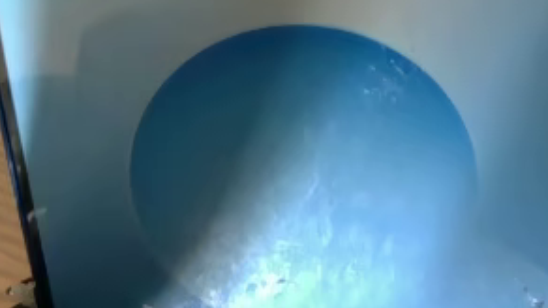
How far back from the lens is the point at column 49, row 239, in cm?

Approximately 8 centimetres

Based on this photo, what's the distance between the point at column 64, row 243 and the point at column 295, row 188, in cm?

Approximately 3 centimetres

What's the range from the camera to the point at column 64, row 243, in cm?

Approximately 8 centimetres

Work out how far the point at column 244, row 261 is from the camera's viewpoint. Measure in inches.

Approximately 3 inches

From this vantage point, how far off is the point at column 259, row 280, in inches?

Approximately 3 inches

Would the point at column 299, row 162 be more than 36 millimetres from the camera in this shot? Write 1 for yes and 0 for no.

1

